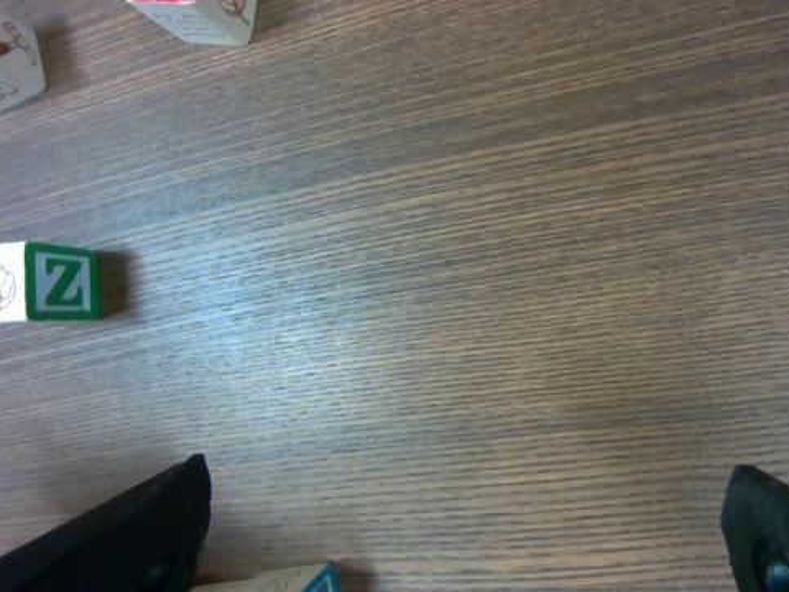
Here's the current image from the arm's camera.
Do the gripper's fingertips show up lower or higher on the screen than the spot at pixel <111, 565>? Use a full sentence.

The gripper's fingertips are higher in the photo.

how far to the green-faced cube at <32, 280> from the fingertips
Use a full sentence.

From the fingertips, the distance to the green-faced cube at <32, 280> comes to 19.4 cm.

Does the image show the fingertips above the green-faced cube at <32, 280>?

No.

